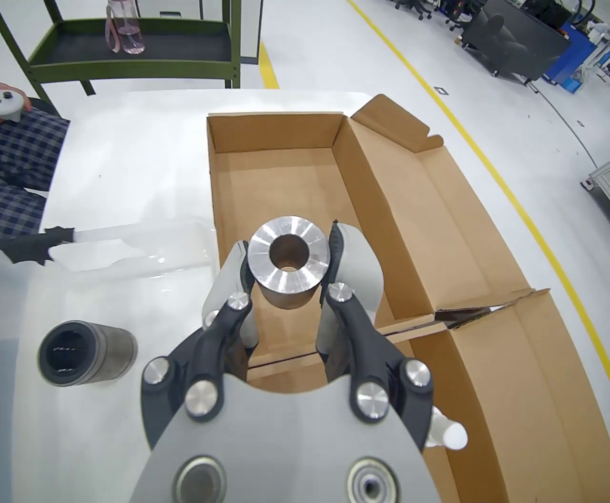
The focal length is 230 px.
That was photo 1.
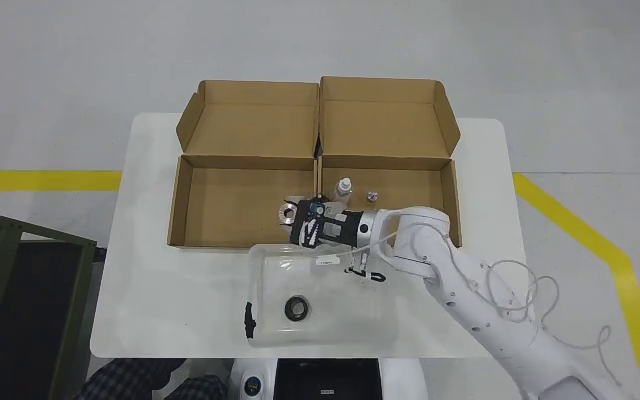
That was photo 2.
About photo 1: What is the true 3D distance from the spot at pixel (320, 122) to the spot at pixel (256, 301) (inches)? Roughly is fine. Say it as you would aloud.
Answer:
twelve inches
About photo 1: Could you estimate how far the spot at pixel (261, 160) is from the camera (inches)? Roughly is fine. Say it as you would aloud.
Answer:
fifteen inches
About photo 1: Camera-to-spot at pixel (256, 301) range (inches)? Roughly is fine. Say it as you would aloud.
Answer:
eleven inches
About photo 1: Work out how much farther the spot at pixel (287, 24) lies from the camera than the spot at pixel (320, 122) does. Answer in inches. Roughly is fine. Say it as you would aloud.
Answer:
sixty-five inches
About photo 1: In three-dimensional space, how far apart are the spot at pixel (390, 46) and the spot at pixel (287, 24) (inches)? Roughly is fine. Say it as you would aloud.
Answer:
forty-three inches
